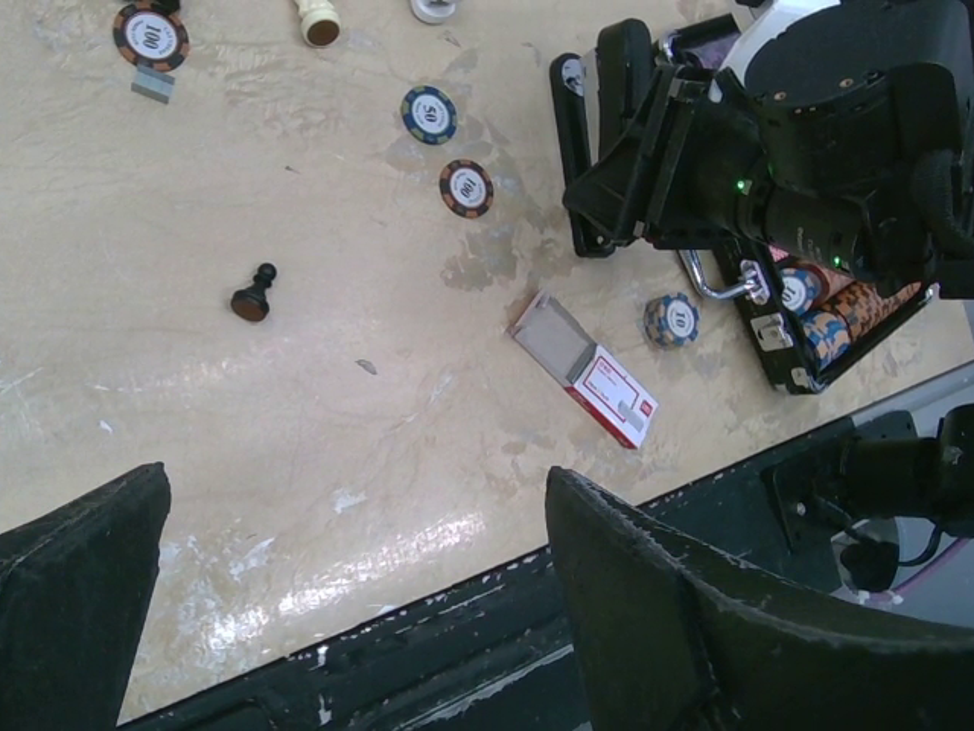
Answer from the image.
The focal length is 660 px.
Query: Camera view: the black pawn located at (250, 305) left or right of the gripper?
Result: Left.
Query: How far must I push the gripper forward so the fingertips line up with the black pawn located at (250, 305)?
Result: About 18.0 cm.
